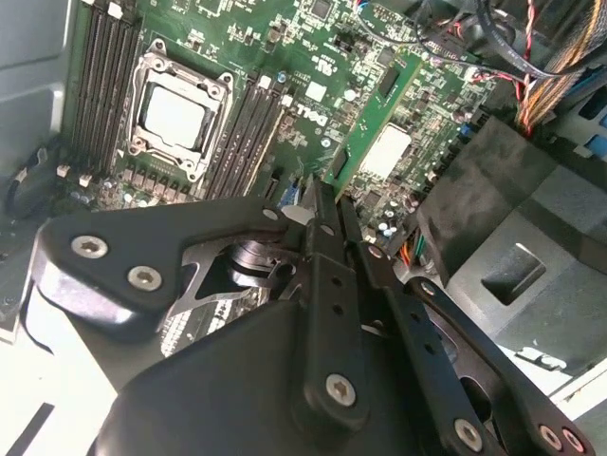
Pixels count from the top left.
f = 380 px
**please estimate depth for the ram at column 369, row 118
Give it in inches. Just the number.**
6.6

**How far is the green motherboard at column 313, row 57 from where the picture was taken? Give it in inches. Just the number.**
11.1

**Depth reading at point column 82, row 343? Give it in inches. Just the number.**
2.7

